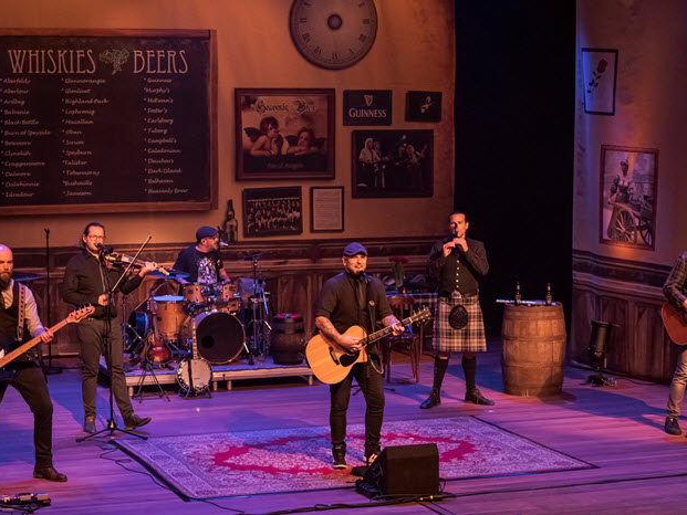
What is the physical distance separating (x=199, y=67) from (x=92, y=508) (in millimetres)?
6892

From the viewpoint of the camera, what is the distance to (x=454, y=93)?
14.9 m

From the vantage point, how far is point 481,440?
33.3 feet

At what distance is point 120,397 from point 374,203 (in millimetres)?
5057

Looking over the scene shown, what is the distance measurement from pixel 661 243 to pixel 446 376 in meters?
2.69

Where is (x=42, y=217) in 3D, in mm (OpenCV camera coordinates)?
(-3420, -459, 13587)

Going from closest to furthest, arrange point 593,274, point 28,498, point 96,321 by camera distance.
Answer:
point 28,498
point 96,321
point 593,274

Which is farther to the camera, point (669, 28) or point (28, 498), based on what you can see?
point (669, 28)

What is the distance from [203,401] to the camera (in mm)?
11837

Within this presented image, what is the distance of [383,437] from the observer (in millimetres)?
10192

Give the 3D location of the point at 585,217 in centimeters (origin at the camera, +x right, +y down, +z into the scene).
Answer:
(274, -46, 1345)

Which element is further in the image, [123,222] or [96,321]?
[123,222]

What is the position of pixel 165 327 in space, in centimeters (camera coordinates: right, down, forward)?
(-180, 71, 1209)

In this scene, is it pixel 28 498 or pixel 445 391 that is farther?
pixel 445 391

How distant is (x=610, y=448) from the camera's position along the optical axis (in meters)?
9.89

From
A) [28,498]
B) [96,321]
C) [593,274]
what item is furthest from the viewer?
[593,274]

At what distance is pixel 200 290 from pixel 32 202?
2.59 meters

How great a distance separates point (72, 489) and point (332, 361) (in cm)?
213

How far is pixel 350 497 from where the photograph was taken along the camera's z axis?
848 cm

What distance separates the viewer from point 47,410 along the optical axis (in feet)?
29.4

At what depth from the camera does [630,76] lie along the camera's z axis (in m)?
12.7

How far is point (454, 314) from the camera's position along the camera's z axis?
11.5 metres

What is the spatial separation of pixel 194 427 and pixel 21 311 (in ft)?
7.94
